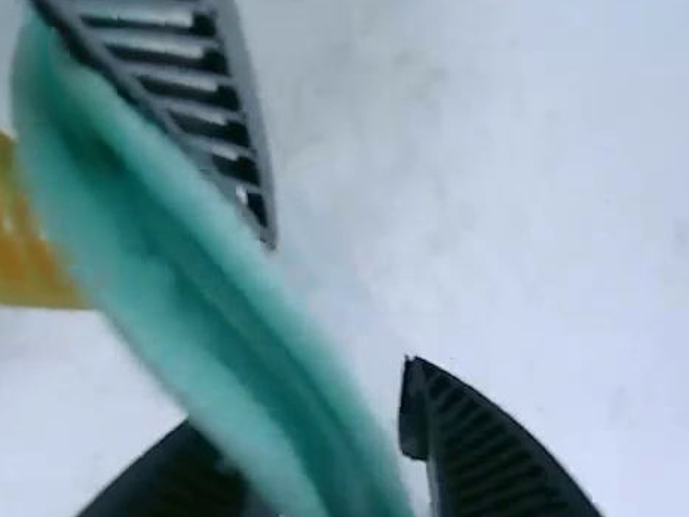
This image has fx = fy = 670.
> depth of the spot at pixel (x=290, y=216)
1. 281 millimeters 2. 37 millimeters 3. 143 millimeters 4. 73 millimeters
1. 281 millimeters
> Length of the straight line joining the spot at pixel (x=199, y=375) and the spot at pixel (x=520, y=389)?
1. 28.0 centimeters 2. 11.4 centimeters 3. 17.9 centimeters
1. 28.0 centimeters
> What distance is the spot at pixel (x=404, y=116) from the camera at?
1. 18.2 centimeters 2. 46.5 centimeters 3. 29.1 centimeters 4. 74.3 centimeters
3. 29.1 centimeters
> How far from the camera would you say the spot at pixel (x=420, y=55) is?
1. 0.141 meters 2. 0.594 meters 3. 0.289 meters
3. 0.289 meters
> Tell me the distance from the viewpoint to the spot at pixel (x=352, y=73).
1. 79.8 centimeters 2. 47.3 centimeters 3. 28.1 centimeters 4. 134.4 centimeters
3. 28.1 centimeters
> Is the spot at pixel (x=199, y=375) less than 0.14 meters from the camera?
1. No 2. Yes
2. Yes
